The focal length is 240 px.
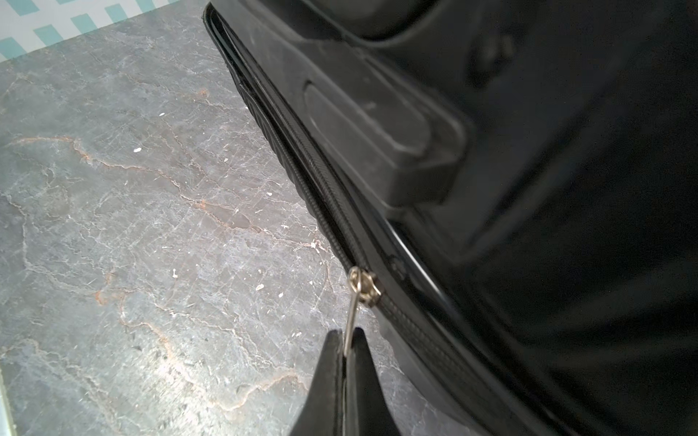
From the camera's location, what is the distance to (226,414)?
0.162m

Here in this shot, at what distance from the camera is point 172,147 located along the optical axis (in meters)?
0.291

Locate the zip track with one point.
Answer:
(333, 200)

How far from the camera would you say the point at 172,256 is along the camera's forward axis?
221 mm

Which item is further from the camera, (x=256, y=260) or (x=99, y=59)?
(x=99, y=59)

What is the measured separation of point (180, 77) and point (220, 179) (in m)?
0.214

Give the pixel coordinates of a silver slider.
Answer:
(364, 285)

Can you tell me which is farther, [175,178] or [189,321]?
[175,178]

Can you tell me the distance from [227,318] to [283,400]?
7.1 centimetres

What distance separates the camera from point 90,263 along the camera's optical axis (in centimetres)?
21.7

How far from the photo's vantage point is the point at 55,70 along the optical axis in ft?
1.231

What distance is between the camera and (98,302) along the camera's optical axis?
20.0 cm

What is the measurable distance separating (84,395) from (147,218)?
13.4 centimetres

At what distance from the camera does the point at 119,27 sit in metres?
0.451

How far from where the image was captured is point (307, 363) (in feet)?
0.582

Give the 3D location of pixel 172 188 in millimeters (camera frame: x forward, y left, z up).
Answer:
(261, 182, 24)

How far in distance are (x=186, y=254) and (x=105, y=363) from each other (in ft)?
0.282

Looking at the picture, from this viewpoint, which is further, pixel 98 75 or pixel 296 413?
pixel 98 75

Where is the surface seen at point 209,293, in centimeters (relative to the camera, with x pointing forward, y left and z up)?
(20.4, 11.2, -6.3)
